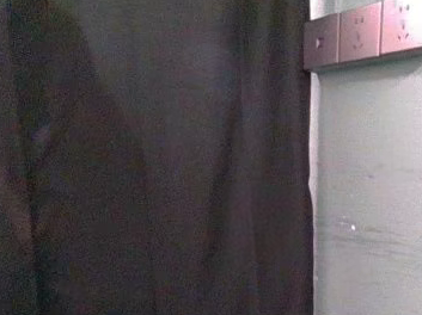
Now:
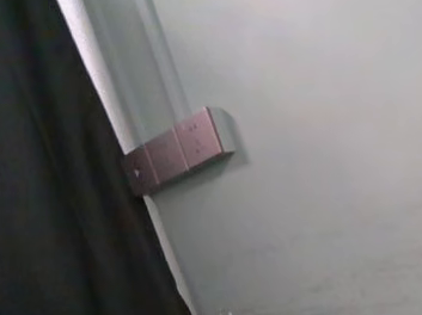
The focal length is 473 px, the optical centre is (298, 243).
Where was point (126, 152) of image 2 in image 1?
[313, 17]
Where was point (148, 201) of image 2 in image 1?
[314, 78]
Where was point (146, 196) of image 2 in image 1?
[314, 72]
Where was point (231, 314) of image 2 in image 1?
[354, 227]
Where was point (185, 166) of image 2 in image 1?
[376, 51]
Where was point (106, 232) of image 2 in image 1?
[263, 94]
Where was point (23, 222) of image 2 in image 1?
[191, 51]
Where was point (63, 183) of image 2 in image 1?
[241, 26]
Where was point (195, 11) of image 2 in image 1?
out of view
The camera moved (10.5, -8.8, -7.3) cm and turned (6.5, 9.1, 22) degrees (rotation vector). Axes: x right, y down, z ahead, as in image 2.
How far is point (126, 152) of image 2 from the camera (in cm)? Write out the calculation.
Match in image 1: (313, 17)
Lens distortion: small
Corrected for the turn = (313, 17) rotated by (-6.5, -9.1, -22) degrees = (166, 99)
Parallax in y = 99 - 152 = -53 px
Pixels from centre = 99 - 243 = -144 px
Depth = (focal length * move down - pixels from centre * move ahead) / parallax = (473 * (-8.8) - (-144) * (-7.3)) / (-53) = (-4162.4 - 1051.2) / (-53) = -5213.6 / (-53) = 98.4 cm
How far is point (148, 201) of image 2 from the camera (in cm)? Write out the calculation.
Match in image 1: (314, 78)
Lens distortion: small
Corrected for the turn = (314, 78) rotated by (-6.5, -9.1, -22) degrees = (189, 153)
Parallax in y = 153 - 201 = -48 px
Pixels from centre = 153 - 243 = -90 px
Depth = (focal length * move down - pixels from centre * move ahead) / parallax = (473 * (-8.8) - (-90) * (-7.3)) / (-48) = (-4162.4 - 657) / (-48) = -4819.4 / (-48) = 100.4 cm
